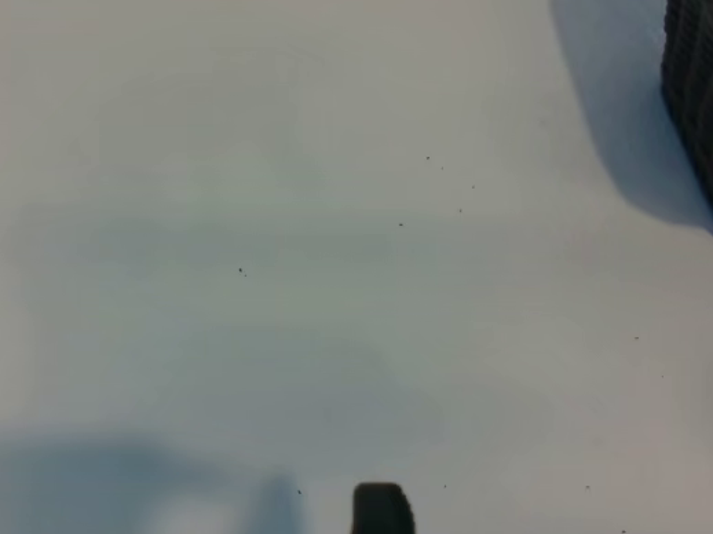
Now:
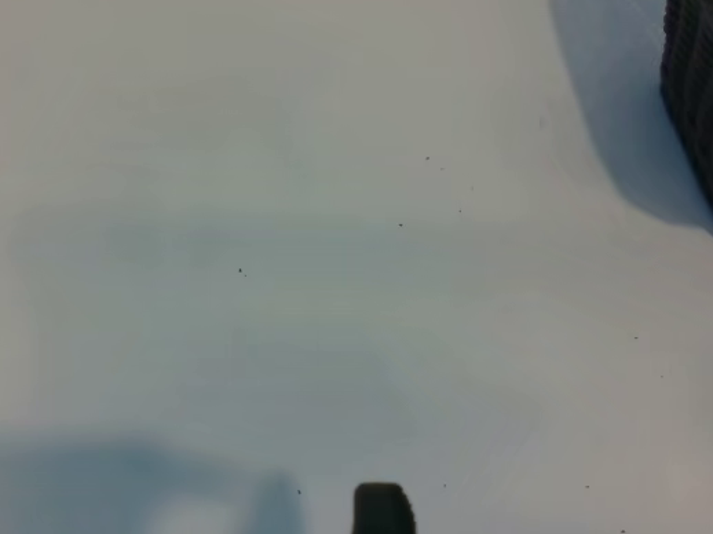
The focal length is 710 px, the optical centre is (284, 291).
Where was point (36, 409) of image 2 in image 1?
[35, 408]
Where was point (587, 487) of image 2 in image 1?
[586, 488]
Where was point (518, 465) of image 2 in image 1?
[518, 466]
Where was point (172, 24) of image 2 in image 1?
[172, 22]
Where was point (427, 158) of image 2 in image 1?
[427, 158]
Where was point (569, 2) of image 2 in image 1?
[569, 1]
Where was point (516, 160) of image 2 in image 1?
[517, 159]
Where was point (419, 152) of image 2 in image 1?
[419, 151]
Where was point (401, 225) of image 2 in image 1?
[401, 224]
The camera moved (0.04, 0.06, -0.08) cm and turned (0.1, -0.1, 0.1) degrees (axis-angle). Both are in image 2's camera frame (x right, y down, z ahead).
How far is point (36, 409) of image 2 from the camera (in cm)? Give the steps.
Match in image 1: (35, 408)
Lens distortion: small
With the camera's turn undone = (35, 408) rotated by (-0.1, 0.1, -0.1) degrees = (37, 410)
Shift in x = 37 - 36 = 1 px, too small to triangulate
Depth ~ 30.4 cm
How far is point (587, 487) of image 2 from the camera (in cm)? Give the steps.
Match in image 1: (586, 488)
Lens distortion: small
With the camera's turn undone = (586, 488) rotated by (-0.1, 0.1, -0.1) degrees = (588, 489)
Shift in y = 489 - 487 = 2 px, too small to triangulate
Depth ~ 29.5 cm
